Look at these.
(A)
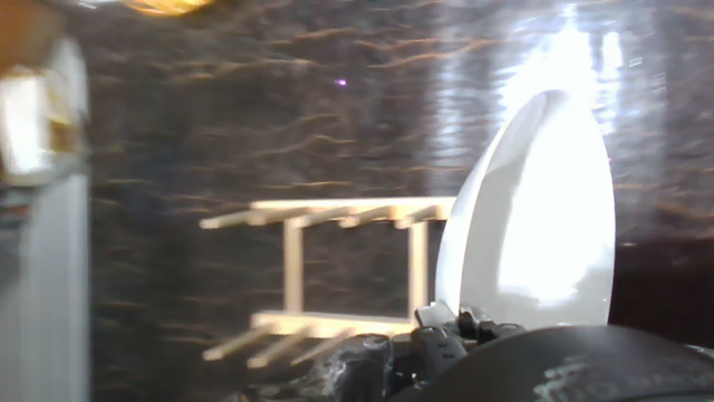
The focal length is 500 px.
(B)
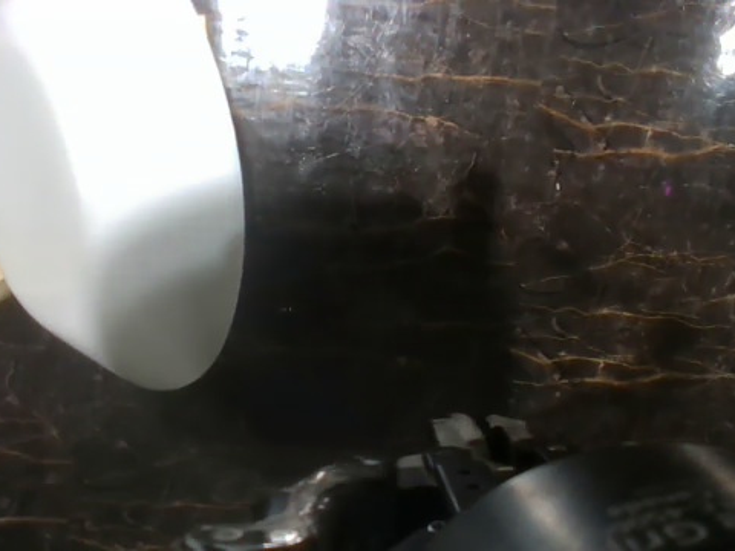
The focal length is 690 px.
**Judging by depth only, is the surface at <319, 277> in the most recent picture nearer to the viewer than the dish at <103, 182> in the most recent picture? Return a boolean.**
false

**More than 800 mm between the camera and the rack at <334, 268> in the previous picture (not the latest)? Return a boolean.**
false

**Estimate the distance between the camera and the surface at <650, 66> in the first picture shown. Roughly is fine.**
393 mm

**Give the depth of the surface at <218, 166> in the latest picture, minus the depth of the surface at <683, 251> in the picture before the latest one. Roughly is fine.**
-166 mm

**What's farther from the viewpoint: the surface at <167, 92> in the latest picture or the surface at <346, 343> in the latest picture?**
the surface at <346, 343> in the latest picture

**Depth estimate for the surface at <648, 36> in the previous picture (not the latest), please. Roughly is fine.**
392 mm

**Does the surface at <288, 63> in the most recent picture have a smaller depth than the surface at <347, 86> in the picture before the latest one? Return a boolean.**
true

